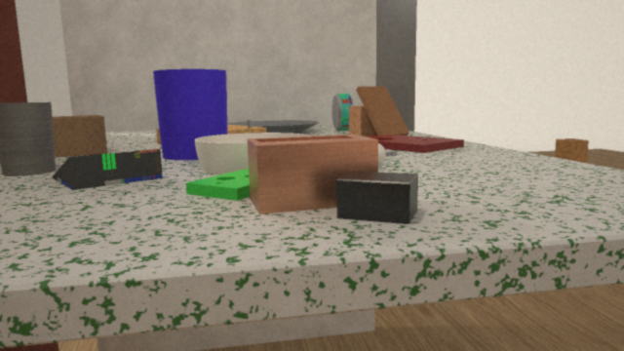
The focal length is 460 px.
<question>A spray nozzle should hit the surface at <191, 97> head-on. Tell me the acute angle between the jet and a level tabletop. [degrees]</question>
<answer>2</answer>
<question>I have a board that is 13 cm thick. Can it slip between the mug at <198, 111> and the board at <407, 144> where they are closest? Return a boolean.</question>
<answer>true</answer>
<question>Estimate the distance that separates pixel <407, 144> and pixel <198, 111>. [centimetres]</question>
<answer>29</answer>
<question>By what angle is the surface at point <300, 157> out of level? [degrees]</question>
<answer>90</answer>
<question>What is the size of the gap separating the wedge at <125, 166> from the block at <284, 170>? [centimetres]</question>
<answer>15</answer>
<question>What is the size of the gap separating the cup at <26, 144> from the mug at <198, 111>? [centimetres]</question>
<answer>13</answer>
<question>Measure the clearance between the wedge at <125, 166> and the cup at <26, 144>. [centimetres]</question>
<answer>4</answer>
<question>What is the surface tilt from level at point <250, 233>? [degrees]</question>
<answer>0</answer>
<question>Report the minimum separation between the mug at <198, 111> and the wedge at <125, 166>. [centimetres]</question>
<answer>7</answer>
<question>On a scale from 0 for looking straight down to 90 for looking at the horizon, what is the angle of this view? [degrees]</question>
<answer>80</answer>
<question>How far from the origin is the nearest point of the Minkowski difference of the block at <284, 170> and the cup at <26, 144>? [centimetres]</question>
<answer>29</answer>
